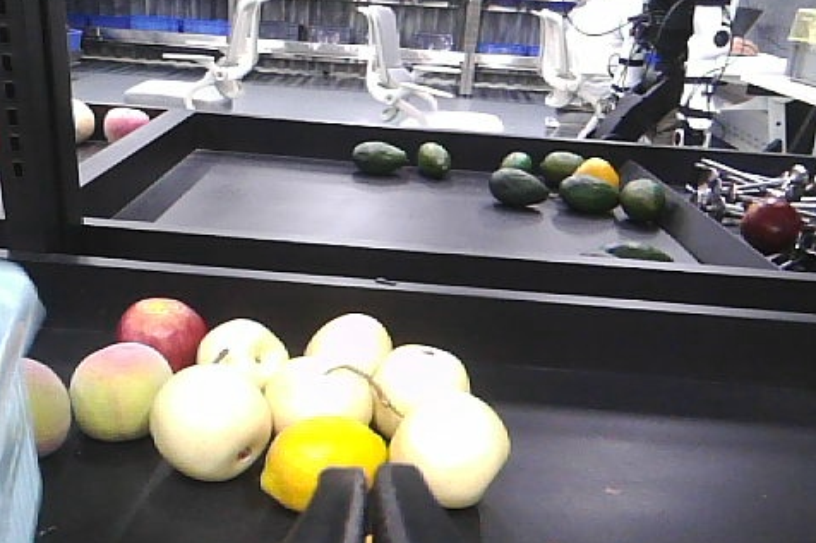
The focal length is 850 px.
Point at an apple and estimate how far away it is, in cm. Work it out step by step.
Position in the image: (210, 413)
Edge pixels: (169, 380), (251, 463)
Apparent size = sqrt((251 - 169)^2 + (463 - 380)^2) = 117 px
Real size: about 8.4 cm
Distance = focal length * real size / apparent size = 850 * 8.4 / 117 = 61.0 cm
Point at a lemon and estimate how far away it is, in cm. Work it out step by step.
Position in the image: (321, 442)
Edge pixels: (262, 482), (375, 433)
Apparent size = sqrt((375 - 262)^2 + (482 - 433)^2) = 123 px
Real size: about 8.5 cm
Distance = focal length * real size / apparent size = 850 * 8.5 / 123 = 58.7 cm
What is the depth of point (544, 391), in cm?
79.0
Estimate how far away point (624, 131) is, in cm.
249.6
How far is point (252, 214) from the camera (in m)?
1.24
